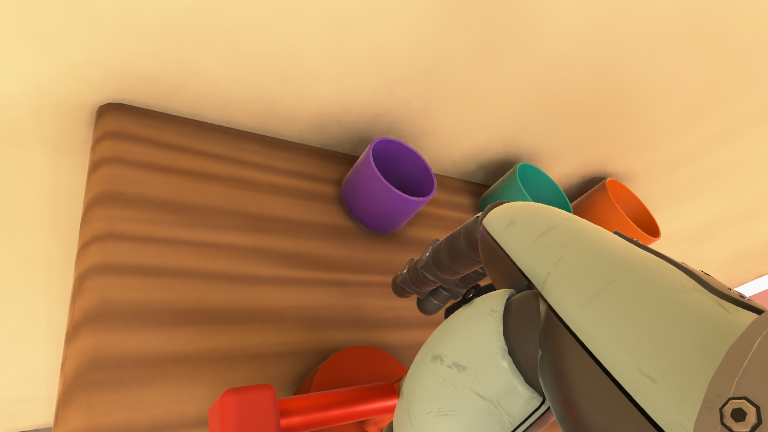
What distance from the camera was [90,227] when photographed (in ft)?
0.67

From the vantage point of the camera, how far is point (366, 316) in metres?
0.26

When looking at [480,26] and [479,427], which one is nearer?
[479,427]

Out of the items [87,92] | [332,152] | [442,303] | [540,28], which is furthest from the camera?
[332,152]

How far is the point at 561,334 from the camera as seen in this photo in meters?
0.07

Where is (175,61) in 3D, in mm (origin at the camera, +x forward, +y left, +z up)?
(238, 119, 88)

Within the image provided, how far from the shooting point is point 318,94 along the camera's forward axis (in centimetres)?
28.4

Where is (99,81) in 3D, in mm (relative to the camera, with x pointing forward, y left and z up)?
(236, 161, 76)

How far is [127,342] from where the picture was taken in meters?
0.18

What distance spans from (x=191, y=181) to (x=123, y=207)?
4.1cm

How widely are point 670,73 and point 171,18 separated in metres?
0.39

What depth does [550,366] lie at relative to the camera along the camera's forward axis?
7.2cm

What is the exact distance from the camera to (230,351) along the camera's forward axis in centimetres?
20.1

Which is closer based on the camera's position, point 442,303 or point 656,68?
point 442,303

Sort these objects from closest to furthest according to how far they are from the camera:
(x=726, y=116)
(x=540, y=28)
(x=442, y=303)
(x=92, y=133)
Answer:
(x=442, y=303) → (x=92, y=133) → (x=540, y=28) → (x=726, y=116)

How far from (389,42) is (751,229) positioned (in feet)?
3.27

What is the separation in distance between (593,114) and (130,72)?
0.37 m

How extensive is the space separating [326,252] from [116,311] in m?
0.12

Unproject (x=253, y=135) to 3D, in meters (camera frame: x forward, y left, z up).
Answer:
(0.295, 0.093, 0.057)

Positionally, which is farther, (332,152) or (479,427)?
(332,152)

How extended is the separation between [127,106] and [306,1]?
0.412 feet

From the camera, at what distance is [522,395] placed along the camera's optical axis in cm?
8.1

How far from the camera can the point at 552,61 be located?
317mm
